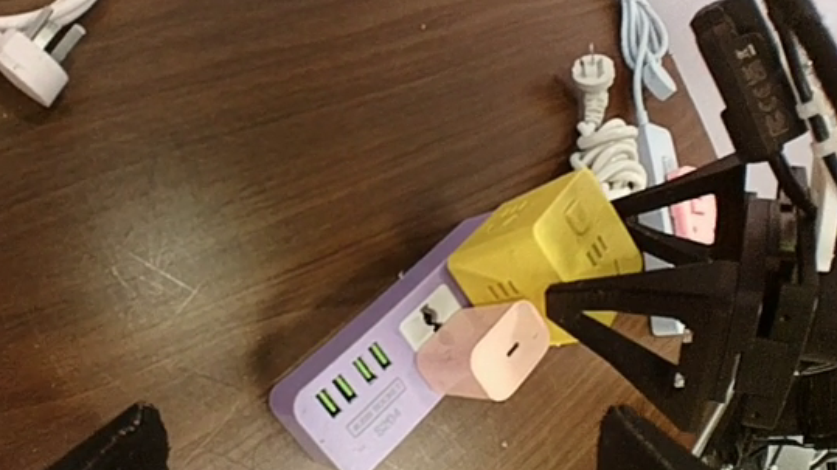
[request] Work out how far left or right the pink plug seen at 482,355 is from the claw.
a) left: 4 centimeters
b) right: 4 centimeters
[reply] b)
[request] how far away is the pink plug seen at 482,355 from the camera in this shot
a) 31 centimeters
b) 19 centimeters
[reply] b)
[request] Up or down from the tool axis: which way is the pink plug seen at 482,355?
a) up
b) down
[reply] b)
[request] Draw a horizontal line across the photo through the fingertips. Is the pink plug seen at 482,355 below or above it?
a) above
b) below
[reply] a)
